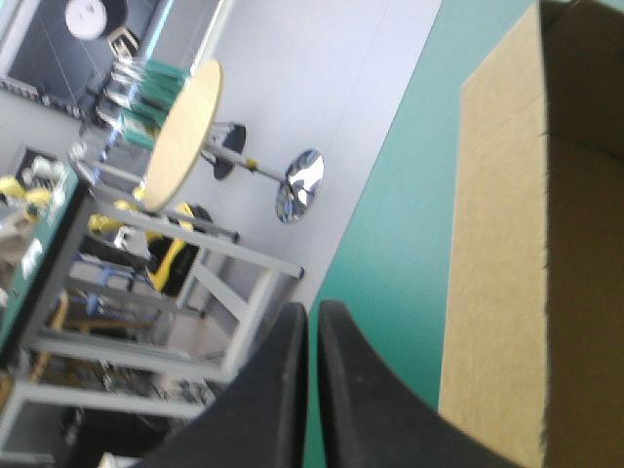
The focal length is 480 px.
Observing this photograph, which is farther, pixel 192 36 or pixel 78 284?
pixel 192 36

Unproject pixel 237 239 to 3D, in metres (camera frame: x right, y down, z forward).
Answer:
(-0.472, 0.198, 3.215)

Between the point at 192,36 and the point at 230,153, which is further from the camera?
the point at 192,36

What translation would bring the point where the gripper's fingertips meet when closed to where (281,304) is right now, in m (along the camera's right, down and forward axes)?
(-0.140, 0.457, 2.358)

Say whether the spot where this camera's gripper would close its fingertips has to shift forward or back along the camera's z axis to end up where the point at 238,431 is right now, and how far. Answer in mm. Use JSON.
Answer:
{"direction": "back", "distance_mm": 54}

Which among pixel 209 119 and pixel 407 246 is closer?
pixel 407 246

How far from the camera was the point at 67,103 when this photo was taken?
507.2 cm

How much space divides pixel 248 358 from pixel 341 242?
1894mm

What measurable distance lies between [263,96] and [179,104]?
3.989 ft

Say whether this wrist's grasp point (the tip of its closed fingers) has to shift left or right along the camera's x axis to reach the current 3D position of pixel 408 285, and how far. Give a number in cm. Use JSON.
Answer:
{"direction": "right", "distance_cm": 11.7}

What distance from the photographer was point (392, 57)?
2.428m

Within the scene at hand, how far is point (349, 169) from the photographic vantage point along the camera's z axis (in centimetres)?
240.8

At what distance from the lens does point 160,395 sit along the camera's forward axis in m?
2.712

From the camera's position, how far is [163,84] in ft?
10.939

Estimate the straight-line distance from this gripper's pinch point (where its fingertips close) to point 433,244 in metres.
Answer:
0.467

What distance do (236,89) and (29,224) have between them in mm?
2194

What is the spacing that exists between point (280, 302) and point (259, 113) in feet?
5.534

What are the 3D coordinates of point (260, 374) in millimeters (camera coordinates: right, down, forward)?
(-8, 28, 83)

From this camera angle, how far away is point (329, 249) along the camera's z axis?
2320mm

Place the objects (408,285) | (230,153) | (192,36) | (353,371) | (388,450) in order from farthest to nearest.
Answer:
(192,36), (230,153), (408,285), (353,371), (388,450)

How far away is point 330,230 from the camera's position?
7.773 feet

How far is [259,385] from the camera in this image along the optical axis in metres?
0.079

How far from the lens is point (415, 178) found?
0.632 metres

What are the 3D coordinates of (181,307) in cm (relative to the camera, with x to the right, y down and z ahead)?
(-88.1, 68.4, 337.5)

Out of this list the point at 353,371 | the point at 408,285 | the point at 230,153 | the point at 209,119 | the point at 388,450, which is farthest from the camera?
the point at 230,153

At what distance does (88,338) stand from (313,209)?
1217mm

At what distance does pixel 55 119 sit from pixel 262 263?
3.819 meters
